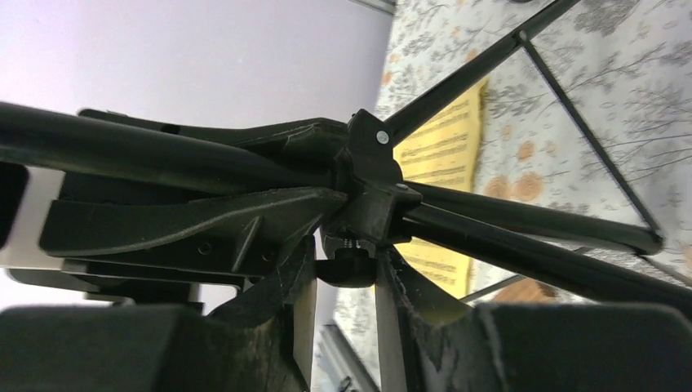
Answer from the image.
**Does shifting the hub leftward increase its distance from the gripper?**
No.

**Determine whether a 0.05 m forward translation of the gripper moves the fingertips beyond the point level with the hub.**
Yes.

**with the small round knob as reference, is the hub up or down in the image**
Up.

